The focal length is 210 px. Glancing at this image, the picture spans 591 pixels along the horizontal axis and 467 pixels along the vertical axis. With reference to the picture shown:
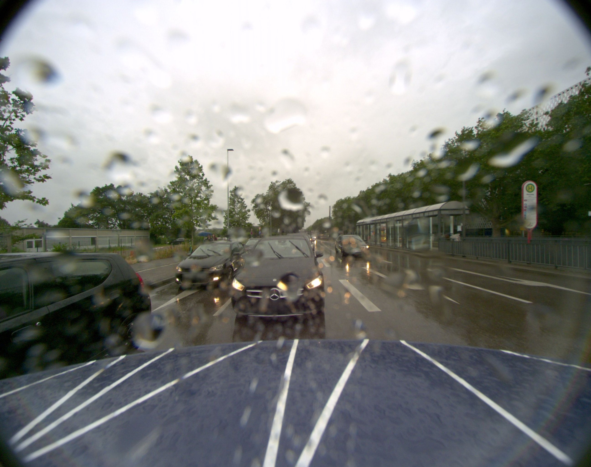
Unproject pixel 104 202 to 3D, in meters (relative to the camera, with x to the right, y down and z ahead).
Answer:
(-49.96, -8.77, 53.97)

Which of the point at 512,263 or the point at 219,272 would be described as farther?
the point at 512,263

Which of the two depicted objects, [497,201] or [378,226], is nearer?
[378,226]

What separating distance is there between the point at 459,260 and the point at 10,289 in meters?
13.5

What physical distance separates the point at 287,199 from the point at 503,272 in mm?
50625

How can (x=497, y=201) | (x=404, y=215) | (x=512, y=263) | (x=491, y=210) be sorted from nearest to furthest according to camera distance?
(x=512, y=263), (x=404, y=215), (x=497, y=201), (x=491, y=210)

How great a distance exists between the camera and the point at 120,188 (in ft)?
187

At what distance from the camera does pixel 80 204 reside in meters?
58.1

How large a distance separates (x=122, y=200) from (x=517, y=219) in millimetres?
83913

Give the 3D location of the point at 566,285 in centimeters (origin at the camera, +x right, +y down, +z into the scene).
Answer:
(766, 141, 589)

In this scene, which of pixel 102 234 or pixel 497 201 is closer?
pixel 497 201

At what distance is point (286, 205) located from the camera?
55.4 m

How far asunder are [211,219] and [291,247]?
17357 mm

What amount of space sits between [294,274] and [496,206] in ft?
147

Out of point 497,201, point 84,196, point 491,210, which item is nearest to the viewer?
point 497,201

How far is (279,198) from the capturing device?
192ft

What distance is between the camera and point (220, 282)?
6259mm

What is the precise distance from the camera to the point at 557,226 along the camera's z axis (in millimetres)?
37815

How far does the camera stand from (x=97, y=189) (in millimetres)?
55930

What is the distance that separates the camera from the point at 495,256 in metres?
8.65

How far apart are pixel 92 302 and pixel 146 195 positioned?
6992 cm

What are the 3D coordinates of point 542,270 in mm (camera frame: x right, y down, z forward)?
(8601, 1194, 7258)

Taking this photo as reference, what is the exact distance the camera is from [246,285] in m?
3.57
